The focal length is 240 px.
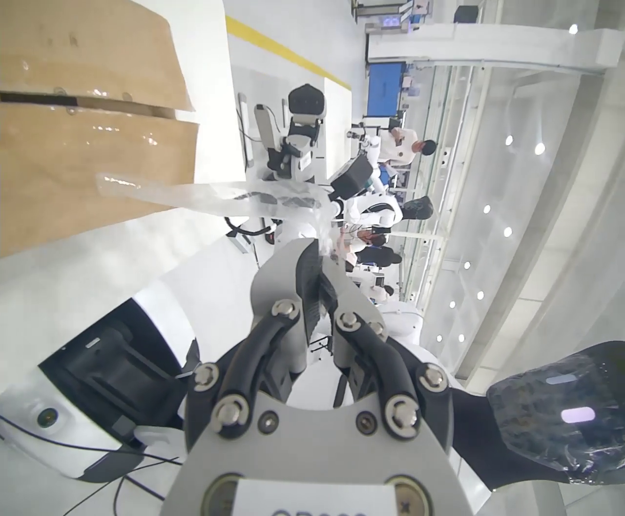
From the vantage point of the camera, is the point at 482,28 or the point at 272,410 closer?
the point at 272,410

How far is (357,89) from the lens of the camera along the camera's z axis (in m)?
4.908

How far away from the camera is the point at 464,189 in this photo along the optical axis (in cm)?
611.9

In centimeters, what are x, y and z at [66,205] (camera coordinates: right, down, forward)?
(-23.7, -4.9, 20.2)

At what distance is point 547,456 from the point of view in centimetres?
25.1

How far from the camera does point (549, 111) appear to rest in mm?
4241

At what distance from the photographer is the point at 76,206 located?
211 millimetres

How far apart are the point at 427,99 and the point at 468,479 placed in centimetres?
735.0

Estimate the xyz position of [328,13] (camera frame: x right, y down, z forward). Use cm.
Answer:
(11.8, -328.8, 292.4)

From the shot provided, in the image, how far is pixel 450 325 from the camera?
7280mm

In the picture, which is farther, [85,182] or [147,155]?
[147,155]

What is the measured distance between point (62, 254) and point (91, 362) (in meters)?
0.608

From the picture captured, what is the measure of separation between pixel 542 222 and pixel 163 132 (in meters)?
6.595

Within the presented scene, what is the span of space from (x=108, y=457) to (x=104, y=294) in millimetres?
724

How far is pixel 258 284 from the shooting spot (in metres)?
0.104

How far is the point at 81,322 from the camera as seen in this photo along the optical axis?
366mm

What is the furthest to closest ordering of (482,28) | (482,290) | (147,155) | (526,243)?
(482,290) > (526,243) > (482,28) > (147,155)

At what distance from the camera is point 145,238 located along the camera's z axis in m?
0.461

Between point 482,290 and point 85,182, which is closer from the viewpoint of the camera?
point 85,182

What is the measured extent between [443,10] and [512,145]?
10.863ft

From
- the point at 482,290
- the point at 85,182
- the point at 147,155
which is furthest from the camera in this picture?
the point at 482,290

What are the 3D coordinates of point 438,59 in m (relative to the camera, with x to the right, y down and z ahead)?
(2.453, -4.108, 4.539)

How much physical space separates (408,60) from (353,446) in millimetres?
6805
